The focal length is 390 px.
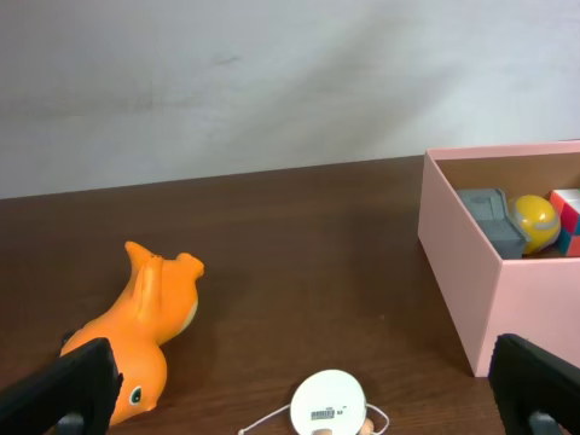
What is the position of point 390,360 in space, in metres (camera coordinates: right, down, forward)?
(0.077, 0.109, 0.294)

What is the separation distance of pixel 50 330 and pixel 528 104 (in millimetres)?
697

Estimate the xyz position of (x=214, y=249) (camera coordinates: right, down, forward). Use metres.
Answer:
(-0.084, 0.036, 0.446)

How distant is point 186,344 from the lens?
32.7 cm

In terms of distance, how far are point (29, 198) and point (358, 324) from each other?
0.546m

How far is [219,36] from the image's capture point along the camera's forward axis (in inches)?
20.88

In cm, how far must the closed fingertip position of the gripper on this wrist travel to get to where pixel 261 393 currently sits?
20.8

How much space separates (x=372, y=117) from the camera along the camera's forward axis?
1.953 ft

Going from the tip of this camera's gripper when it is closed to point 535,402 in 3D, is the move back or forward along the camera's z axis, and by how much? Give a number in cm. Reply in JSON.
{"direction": "back", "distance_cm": 1.9}

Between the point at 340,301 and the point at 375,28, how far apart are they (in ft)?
1.278

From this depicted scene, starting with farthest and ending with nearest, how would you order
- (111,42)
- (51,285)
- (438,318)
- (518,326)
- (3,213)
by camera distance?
(3,213) > (111,42) > (51,285) > (438,318) > (518,326)

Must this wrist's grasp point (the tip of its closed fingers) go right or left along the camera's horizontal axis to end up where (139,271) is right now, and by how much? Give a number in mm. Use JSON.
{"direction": "left", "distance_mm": 116}

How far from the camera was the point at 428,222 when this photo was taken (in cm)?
37.9

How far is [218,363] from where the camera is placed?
0.308 meters

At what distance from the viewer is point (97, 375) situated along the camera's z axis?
88mm

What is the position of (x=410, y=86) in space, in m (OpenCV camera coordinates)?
(0.180, -0.195, 0.575)

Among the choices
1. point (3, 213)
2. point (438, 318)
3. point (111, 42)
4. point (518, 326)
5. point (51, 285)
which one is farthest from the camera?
point (3, 213)

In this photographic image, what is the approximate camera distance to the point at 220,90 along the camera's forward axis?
563mm

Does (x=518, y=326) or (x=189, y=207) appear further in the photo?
(x=189, y=207)

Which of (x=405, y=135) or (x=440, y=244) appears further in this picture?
(x=405, y=135)

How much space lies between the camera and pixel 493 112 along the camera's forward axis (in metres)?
0.602

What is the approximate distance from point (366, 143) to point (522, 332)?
42.0 cm

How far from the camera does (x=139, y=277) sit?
29.0 centimetres

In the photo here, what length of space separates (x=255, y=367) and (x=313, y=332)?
0.056 meters

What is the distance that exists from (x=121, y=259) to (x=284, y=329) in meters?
0.221

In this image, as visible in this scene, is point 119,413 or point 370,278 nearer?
point 119,413

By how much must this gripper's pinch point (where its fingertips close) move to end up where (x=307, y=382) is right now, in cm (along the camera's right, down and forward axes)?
(0.9, 8.0, 17.4)
